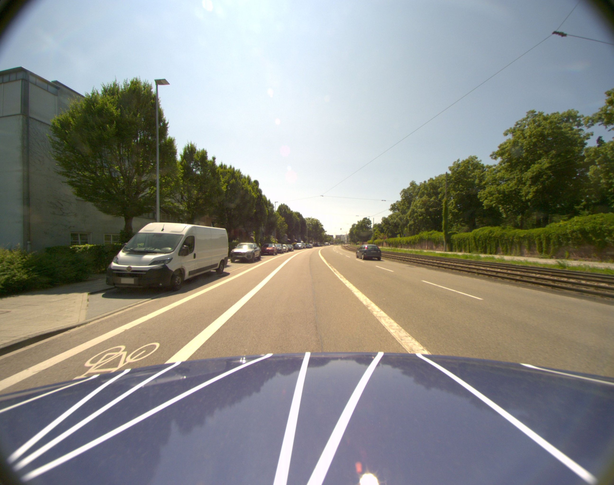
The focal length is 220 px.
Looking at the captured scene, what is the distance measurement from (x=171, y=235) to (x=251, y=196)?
61.1 ft

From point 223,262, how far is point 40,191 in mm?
11381

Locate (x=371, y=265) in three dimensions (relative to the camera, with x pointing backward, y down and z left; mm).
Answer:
(-14152, 1329, -4173)

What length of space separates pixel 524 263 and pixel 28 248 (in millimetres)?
29389

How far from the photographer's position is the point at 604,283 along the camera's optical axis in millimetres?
8156

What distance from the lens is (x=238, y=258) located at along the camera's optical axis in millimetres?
17239

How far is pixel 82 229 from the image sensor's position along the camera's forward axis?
14.4 m

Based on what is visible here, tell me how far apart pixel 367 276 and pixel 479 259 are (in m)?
13.9

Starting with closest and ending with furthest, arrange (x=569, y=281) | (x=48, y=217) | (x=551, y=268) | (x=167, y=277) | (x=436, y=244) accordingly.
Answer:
(x=167, y=277) < (x=569, y=281) < (x=551, y=268) < (x=48, y=217) < (x=436, y=244)

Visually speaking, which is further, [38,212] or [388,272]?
[38,212]

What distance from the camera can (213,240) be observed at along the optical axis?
10.5m

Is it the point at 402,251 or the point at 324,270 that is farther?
the point at 402,251

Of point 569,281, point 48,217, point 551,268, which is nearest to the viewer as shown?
point 569,281

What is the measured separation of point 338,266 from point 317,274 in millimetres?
3485

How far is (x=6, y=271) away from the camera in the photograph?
634 centimetres

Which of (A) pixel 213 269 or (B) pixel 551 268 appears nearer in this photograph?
(A) pixel 213 269

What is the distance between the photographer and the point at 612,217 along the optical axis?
45.7 ft

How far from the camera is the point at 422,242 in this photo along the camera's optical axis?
43013 mm

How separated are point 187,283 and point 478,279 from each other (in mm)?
12385

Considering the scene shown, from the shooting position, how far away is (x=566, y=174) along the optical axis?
872 inches

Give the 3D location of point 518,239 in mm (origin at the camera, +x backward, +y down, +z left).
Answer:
(-20843, -527, -20347)

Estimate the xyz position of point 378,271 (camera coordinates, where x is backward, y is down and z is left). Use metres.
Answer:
(-10.92, 1.37, -3.56)

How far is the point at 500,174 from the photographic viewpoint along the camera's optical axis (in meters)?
26.0
